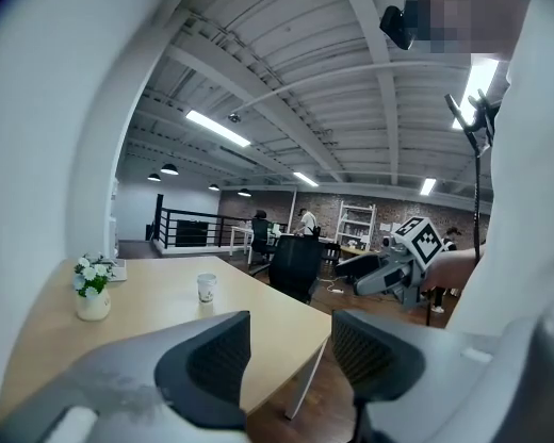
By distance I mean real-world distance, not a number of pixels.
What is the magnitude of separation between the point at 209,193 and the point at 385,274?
5672mm

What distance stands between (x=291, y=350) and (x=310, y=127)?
319.3cm

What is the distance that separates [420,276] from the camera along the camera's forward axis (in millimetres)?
203

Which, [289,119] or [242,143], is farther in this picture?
[242,143]

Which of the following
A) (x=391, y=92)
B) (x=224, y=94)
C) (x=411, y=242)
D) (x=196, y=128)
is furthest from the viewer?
(x=196, y=128)

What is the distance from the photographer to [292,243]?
59.89 inches

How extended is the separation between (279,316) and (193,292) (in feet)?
1.247

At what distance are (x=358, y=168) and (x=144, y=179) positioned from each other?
608.6 centimetres

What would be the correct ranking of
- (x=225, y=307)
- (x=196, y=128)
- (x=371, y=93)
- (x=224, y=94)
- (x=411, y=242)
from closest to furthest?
(x=411, y=242), (x=225, y=307), (x=371, y=93), (x=224, y=94), (x=196, y=128)

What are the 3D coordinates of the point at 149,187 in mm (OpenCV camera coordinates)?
(-3852, -1041, 4167)

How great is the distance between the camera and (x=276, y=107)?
2.112m

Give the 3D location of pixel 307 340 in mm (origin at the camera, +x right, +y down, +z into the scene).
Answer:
(98, 394, 452)

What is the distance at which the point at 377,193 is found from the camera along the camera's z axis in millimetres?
4192

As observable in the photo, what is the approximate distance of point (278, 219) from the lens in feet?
16.517

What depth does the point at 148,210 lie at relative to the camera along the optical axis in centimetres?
417.9

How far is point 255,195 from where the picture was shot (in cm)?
526.3

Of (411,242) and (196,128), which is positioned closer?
(411,242)

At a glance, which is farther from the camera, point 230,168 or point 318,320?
point 230,168

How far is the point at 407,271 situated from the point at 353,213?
15.518 ft

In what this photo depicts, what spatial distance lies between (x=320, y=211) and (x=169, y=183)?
476.5 cm

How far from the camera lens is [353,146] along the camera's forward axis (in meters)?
2.949

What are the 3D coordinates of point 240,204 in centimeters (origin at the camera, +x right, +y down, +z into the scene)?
(-120.8, -54.6, 523.3)

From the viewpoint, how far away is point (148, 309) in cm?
42.1
